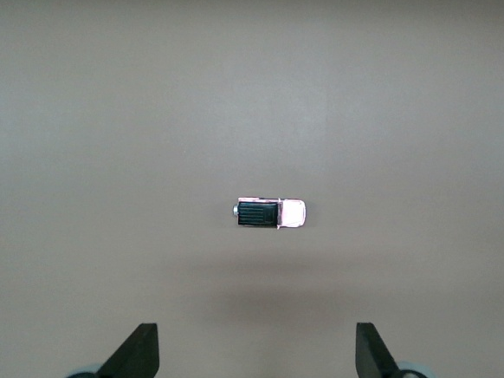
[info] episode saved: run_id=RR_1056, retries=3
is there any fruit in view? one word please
no
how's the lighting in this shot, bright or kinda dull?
it's fairly dull and soft, with the top edge a bit darker.
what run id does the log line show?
the run id is RR_1056.
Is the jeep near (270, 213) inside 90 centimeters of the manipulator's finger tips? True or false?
true
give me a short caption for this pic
small toy vehicle on a plain grey surface
